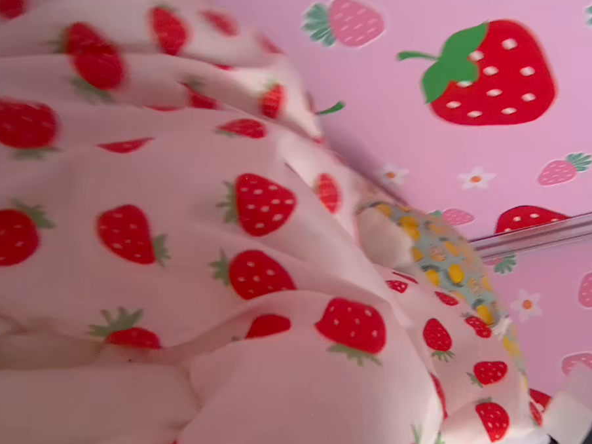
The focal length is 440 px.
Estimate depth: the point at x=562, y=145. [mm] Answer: ~601mm
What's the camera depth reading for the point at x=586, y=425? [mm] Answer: ~161mm
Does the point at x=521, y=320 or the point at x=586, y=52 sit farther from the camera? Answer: The point at x=521, y=320
